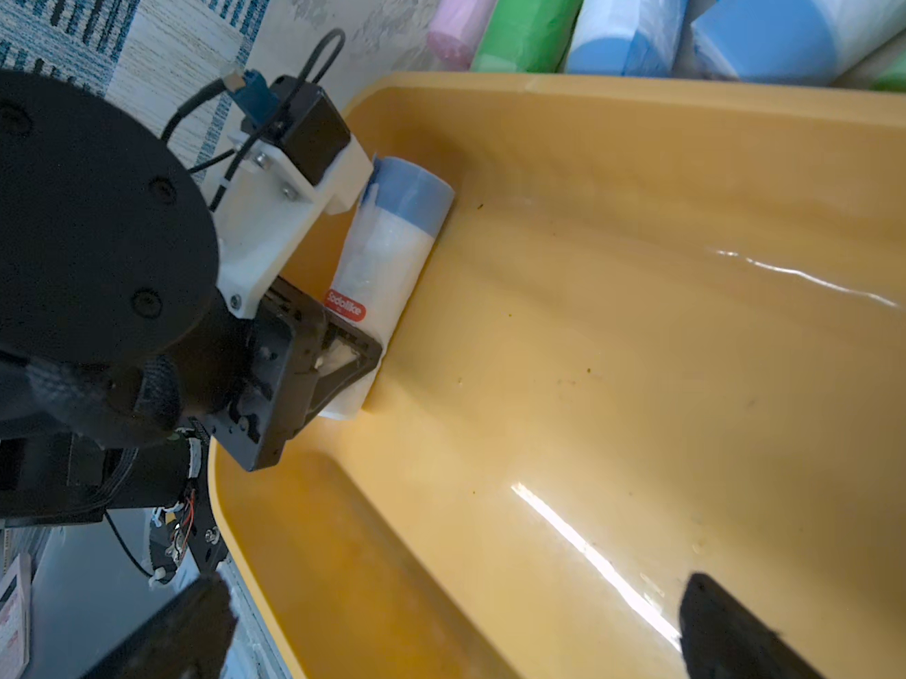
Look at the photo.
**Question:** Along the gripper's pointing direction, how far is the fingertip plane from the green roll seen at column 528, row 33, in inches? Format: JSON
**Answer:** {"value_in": 8.7}

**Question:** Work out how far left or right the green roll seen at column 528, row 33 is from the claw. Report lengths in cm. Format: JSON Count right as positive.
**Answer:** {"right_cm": 3.7}

